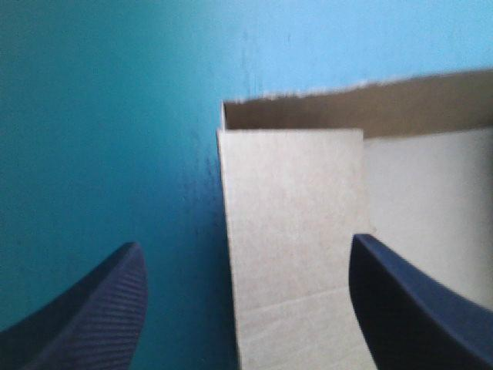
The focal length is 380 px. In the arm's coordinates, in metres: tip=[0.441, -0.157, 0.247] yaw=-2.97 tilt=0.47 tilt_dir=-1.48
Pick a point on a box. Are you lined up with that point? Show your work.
Box: pixel (387, 159)
Spot straight below the gripper: (237, 229)
Gap right in the image ≈ 0.123 m
Gap up in the image ≈ 0.053 m
Image right, in the arm's axes = (cos(yaw), sin(yaw)) = (cos(-2.97), sin(-2.97)) = (-0.985, -0.171)
Image up, in the arm's axes = (-sin(yaw), cos(yaw)) = (0.171, -0.985)
Move = gap right * image right + gap up * image up = 0.123 * (-0.985, -0.171) + 0.053 * (0.171, -0.985) = (-0.112, -0.073) m
New position = tip + move = (0.441, -0.157) + (-0.112, -0.073) = (0.329, -0.230) m
Length of the move = sqrt((-0.112)^2 + (-0.073)^2) = 0.134 m
Lined up (within 0.02 m)? 0.134 >= 0.02, so no
